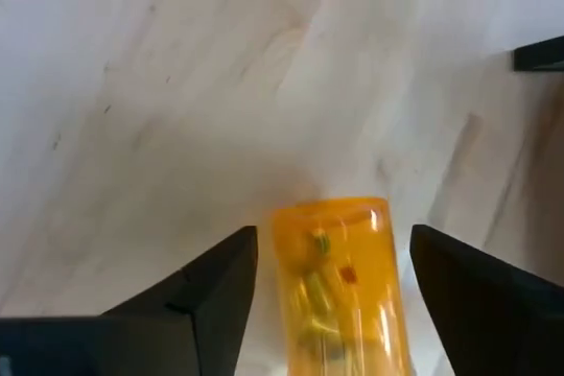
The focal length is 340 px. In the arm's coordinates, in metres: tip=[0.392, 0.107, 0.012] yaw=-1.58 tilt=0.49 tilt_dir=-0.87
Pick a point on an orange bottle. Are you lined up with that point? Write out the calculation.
Orange bottle: at (333, 274)
Going straight down, the gripper lands at: (341, 243)
Offset right in the picture ~ -0.006 m
Offset up in the picture ~ -0.008 m
Picture right, in the arm's axes = (cos(yaw), sin(yaw)) = (cos(-1.58), sin(-1.58)) = (-0.009, -1.000)
Picture up, in the arm's axes = (-sin(yaw), cos(yaw)) = (1.000, -0.009)
Move = offset right * picture right + offset up * picture up = -0.006 * (-0.009, -1.000) + (-0.008) * (1.000, -0.009) = (-0.008, 0.006) m
Target = tip + move = (0.392, 0.107) + (-0.008, 0.006) = (0.384, 0.113) m
Length of the move = sqrt((-0.008)**2 + 0.006**2) = 0.010 m
Lined up (within 0.02 m)? 0.010 < 0.02, so yes
